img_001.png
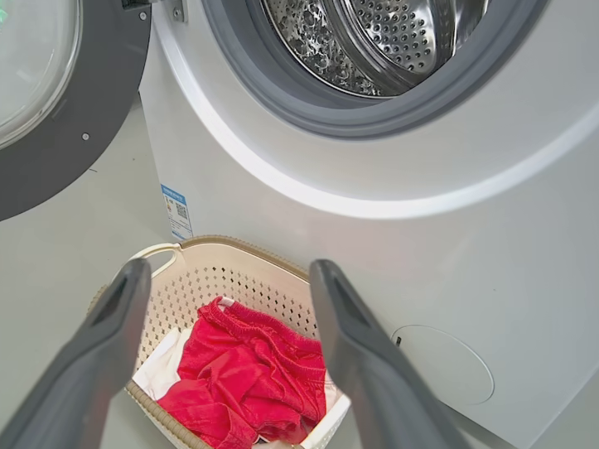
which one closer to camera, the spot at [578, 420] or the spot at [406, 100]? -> the spot at [406, 100]
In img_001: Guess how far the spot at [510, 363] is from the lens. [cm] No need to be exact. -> 41 cm
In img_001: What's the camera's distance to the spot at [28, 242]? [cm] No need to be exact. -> 74 cm
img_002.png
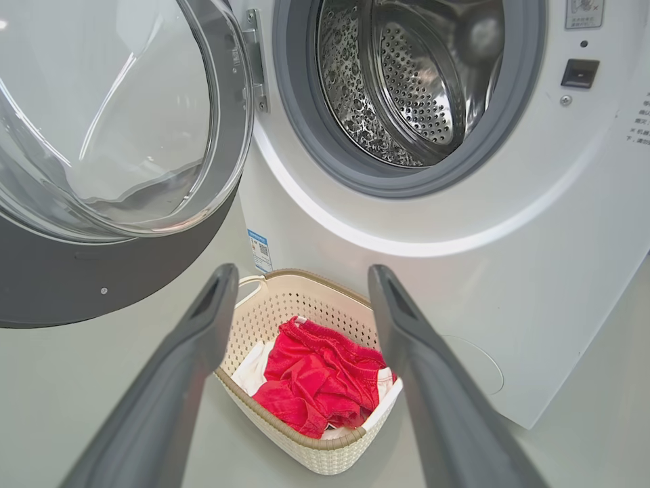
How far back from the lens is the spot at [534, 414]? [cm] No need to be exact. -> 46 cm
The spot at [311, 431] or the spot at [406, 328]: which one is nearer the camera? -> the spot at [406, 328]
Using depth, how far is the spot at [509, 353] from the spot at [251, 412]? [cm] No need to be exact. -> 33 cm
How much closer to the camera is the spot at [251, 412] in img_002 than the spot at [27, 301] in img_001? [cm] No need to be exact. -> 21 cm
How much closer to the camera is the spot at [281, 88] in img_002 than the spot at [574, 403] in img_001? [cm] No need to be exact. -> 9 cm
